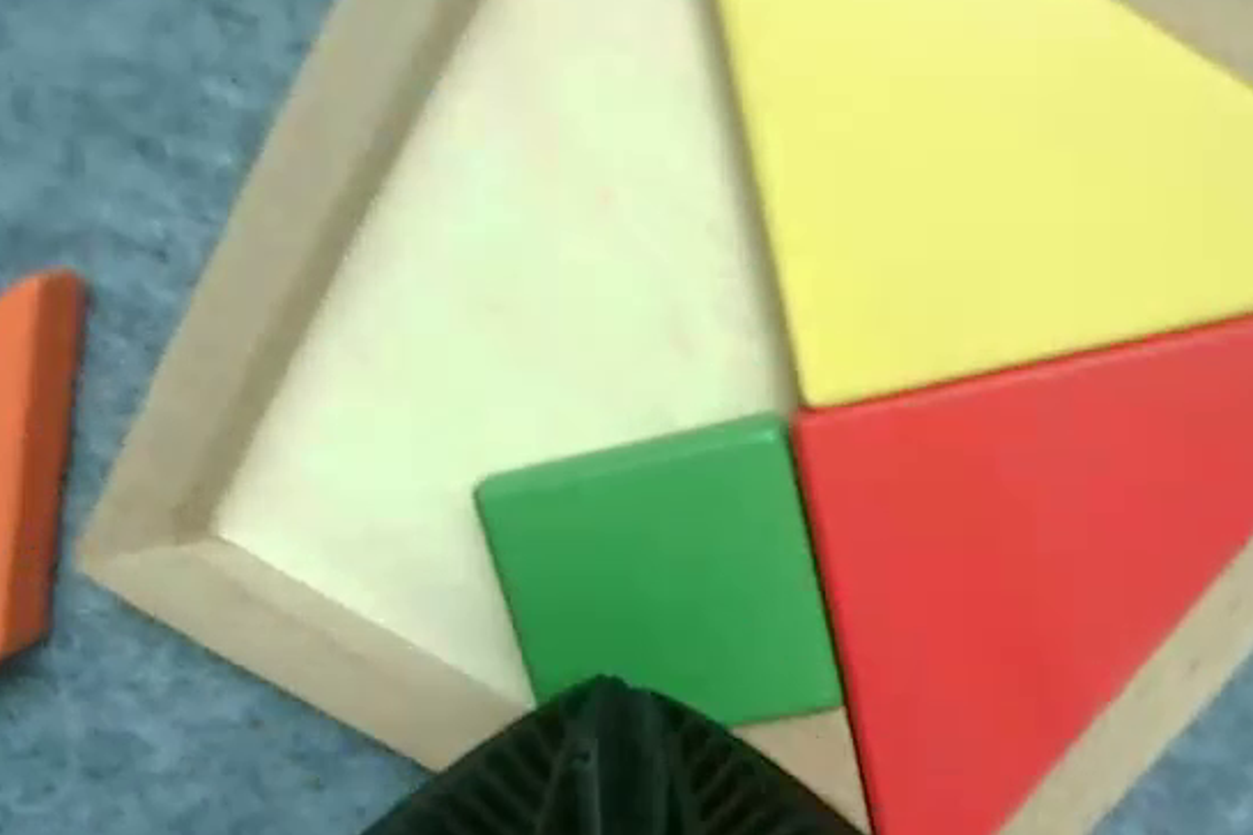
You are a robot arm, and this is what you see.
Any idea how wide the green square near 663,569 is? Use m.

0.035

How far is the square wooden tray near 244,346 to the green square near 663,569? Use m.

0.052

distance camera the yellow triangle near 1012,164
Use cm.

10.3

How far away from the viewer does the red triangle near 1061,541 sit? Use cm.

11.2

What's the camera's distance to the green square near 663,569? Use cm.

11.6

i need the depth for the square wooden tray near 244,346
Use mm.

115

